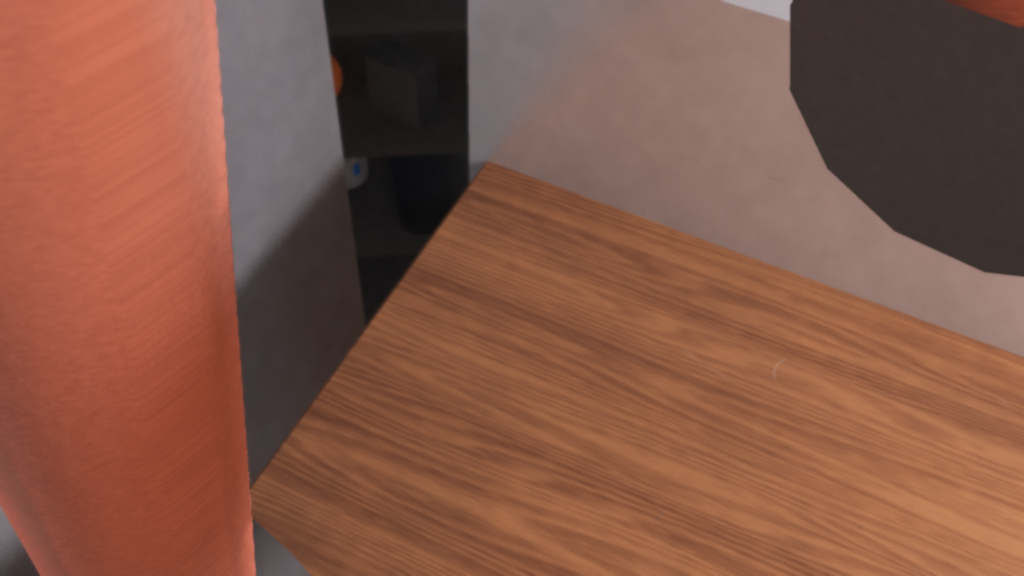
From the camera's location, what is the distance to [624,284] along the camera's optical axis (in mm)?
559

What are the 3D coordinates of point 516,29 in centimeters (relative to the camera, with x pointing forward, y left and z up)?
(53.4, -0.2, 12.5)

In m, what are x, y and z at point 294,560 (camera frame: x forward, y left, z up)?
(0.336, 0.067, -0.083)

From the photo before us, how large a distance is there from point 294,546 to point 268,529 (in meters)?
0.01

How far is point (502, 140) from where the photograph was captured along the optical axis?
0.59 m

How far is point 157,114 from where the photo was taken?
121mm

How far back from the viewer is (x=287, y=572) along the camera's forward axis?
33.5 centimetres

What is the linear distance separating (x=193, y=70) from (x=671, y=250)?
1.527ft

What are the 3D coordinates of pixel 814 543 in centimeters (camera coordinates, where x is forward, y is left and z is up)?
(47.1, -12.9, -10.9)

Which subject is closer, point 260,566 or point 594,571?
point 260,566

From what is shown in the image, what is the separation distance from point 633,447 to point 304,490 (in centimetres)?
14.8

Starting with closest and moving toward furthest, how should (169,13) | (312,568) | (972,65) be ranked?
1. (169,13)
2. (972,65)
3. (312,568)

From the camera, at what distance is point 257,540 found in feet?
1.09

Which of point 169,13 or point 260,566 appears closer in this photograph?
point 169,13

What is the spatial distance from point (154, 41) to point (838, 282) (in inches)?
19.24

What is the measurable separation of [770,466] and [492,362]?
0.14 metres

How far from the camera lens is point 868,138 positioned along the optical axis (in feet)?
0.54

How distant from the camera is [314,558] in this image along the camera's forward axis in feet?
1.51

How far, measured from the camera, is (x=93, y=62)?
107 mm

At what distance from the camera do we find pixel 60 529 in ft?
0.64

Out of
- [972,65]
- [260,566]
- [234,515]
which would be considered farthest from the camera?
[260,566]

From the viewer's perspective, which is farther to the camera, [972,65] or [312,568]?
[312,568]

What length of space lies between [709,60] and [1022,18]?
1.199 feet
